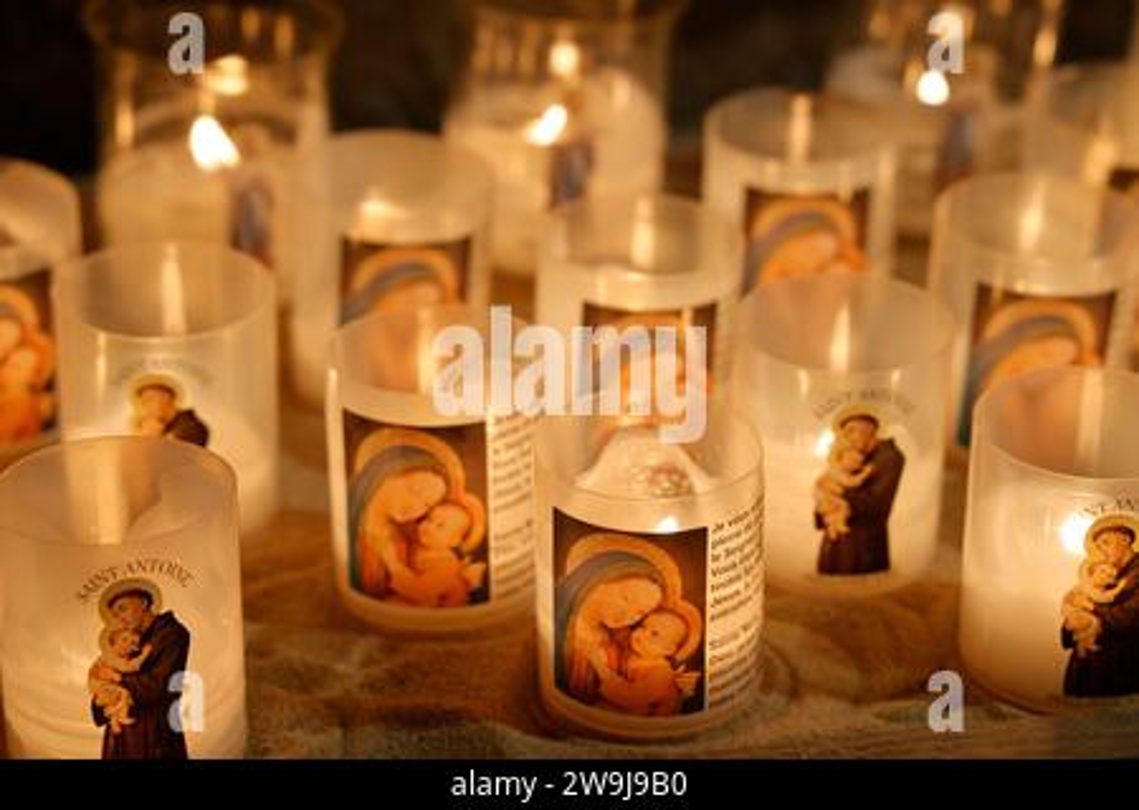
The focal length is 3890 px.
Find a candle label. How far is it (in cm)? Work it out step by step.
Position in the image: (656, 616)
Edge pixels: (550, 629), (760, 603)
Size in pixels = sqrt((760 - 550)^2 + (629 - 603)^2) = 212 px
Physical size ≈ 5.0 cm
Distance = focal length * physical size / size in pixels = 3890 * 5.0 / 212 = 91.7 cm
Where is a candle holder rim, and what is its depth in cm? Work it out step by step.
Position in the image: (175, 246)
Edge pixels: (51, 282), (274, 292)
Size in pixels = sqrt((274 - 51)^2 + (292 - 282)^2) = 223 px
Physical size ≈ 5.8 cm
Distance = focal length * physical size / size in pixels = 3890 * 5.8 / 223 = 101.2 cm
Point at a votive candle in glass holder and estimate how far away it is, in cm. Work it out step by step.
Position in the image: (649, 575)
Edge pixels: (649, 421), (649, 740)
Size in pixels = 740 - 421 = 319 px
Physical size ≈ 7.5 cm
Distance = focal length * physical size / size in pixels = 3890 * 7.5 / 319 = 91.5 cm
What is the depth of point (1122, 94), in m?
1.163
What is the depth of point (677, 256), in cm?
108.2
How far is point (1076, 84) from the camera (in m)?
1.168
